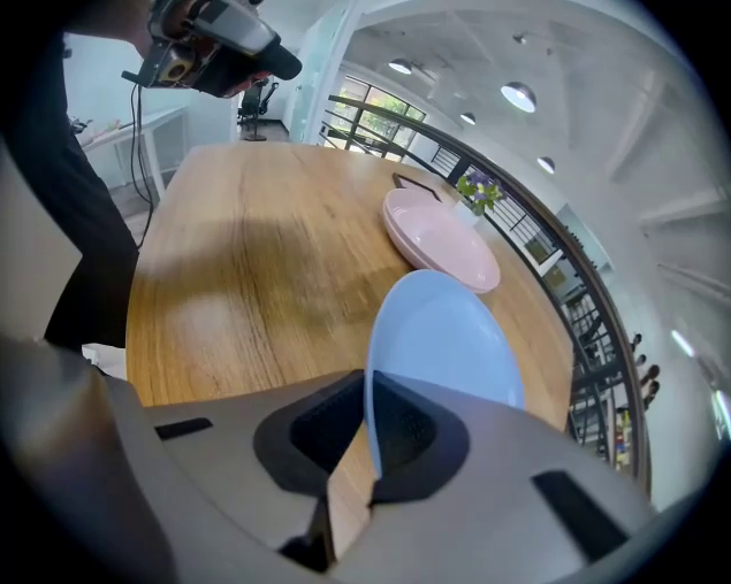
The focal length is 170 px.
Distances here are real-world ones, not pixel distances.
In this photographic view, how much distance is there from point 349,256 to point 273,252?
92 millimetres

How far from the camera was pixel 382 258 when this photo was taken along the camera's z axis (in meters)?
0.241

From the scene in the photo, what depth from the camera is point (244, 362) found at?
120 millimetres

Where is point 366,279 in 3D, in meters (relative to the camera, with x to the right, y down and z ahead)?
(0.001, -0.015, 0.209)

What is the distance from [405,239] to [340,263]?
9.2 centimetres

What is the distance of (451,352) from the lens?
0.551ft

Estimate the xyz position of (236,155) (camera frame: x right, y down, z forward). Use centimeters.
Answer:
(-28.9, -30.3, 27.4)

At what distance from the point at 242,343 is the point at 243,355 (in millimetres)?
11

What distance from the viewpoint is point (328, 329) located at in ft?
0.528

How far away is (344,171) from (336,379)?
0.440 m

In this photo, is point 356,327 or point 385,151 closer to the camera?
point 356,327

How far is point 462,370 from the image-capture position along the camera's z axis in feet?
0.533

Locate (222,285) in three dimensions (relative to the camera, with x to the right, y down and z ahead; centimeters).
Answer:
(-14.0, -0.6, 14.3)

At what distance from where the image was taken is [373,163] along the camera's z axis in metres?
0.481

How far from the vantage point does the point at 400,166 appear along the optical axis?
57.6 centimetres

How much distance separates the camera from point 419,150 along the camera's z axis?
499.7 cm

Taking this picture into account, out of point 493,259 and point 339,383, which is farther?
point 493,259

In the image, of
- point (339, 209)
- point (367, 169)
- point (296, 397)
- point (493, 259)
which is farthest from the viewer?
point (367, 169)

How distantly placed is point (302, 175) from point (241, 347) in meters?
0.332

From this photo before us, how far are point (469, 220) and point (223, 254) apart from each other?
46.4cm

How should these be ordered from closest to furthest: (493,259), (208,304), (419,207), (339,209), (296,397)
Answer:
(296,397)
(208,304)
(339,209)
(493,259)
(419,207)

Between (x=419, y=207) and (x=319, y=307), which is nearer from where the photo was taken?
(x=319, y=307)

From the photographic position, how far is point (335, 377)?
0.321 feet
